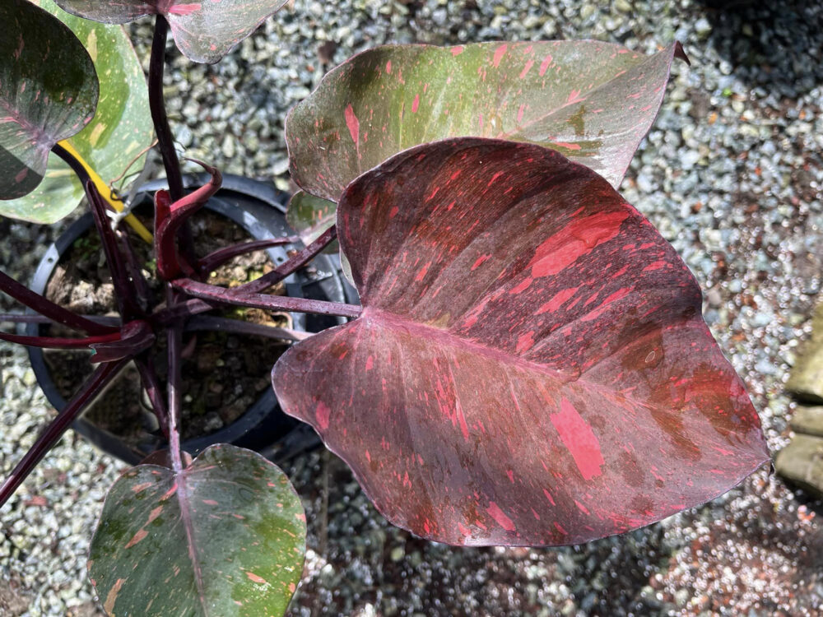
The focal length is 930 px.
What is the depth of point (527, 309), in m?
0.430
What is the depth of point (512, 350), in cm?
43.8
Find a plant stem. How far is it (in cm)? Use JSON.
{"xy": [258, 300], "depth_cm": 50.5}
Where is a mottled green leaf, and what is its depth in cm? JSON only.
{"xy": [476, 103], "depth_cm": 50.6}
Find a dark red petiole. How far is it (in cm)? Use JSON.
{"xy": [175, 222], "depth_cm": 52.2}
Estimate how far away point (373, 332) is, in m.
0.449
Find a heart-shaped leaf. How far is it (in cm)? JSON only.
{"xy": [516, 356], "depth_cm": 43.8}
